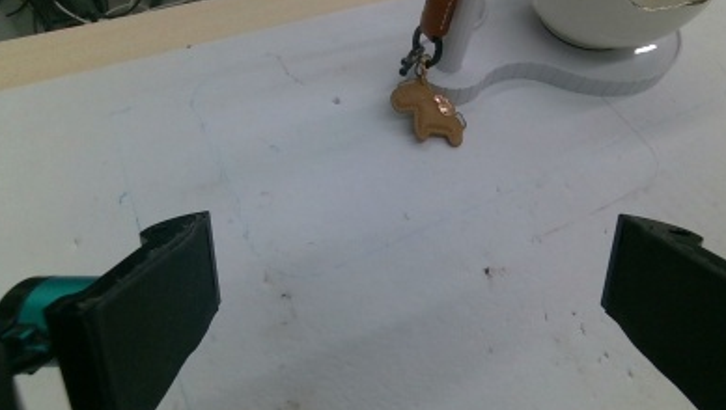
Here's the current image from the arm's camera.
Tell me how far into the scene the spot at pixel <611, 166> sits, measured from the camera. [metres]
Somewhere near 0.277 m.

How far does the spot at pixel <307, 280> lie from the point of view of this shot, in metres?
Its depth is about 0.224 m.

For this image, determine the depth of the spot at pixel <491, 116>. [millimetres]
Depth: 293 mm.

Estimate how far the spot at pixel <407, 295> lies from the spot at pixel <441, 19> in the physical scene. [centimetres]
Straight line: 16.7 cm.

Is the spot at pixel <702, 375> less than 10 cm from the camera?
yes

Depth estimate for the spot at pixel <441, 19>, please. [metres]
Maybe 0.247 m.

